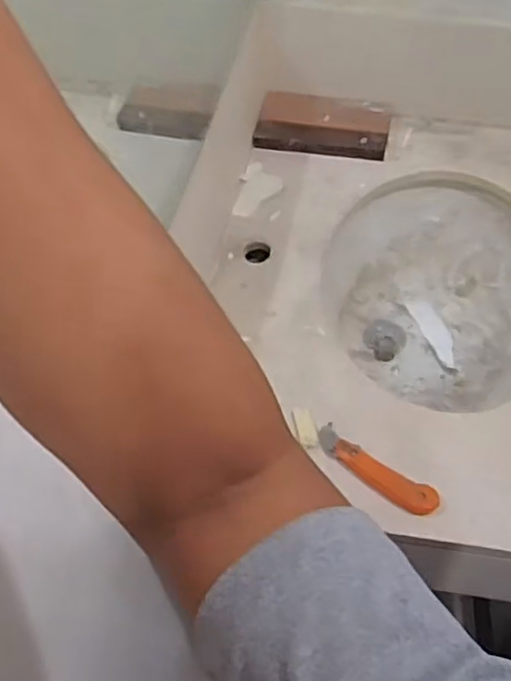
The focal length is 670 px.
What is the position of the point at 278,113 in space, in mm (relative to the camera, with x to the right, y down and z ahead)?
(40, -334, 1085)

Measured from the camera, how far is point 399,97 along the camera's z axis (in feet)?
3.53

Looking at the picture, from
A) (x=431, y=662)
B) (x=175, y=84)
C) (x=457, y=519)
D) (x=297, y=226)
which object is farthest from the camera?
(x=175, y=84)

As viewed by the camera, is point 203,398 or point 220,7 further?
point 220,7

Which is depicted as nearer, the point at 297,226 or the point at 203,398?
the point at 203,398

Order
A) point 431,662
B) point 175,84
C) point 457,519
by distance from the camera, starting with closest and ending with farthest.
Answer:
point 431,662, point 457,519, point 175,84

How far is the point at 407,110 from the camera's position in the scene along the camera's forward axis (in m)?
1.08

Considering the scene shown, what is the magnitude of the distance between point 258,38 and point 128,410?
0.92 meters

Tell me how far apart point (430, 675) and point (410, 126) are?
3.250 feet

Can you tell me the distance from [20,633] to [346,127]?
841mm

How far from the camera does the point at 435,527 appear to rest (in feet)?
2.21

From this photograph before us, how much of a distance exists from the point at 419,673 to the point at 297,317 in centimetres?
67.9

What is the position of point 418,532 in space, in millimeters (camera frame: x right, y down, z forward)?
(173, 204, 675)

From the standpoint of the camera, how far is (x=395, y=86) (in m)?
1.07

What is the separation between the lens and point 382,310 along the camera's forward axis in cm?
107.3

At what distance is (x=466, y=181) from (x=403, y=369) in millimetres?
286

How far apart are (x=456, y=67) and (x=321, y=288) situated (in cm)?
40.5

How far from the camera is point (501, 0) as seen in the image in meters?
0.99

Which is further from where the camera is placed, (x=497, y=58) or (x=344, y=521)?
(x=497, y=58)

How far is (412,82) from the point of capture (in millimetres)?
1064

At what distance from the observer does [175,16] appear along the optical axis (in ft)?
3.50

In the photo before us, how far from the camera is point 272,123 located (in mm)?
1083

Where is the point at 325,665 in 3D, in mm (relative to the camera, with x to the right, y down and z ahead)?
(23, 107, 205)
